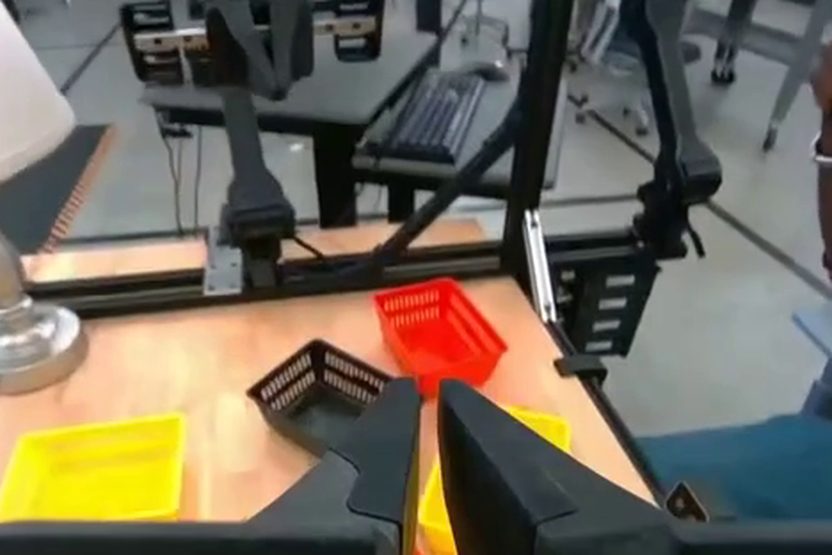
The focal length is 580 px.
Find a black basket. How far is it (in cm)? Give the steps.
Position in the image: (315, 394)
Endpoints: (279, 433), (347, 354)
Span in pixels = sqrt((347 - 279)^2 + (433 - 354)^2) = 104 px
Actual span: about 11.4 cm
Depth = focal length * actual span / span in pixels = 580 * 11.4 / 104 = 63.6 cm
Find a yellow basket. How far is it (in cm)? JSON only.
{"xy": [93, 472], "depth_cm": 56.1}
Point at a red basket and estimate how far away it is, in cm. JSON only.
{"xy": [445, 344], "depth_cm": 72.6}
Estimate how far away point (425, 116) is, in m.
1.091
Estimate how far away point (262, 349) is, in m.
0.717
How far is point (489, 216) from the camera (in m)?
0.971
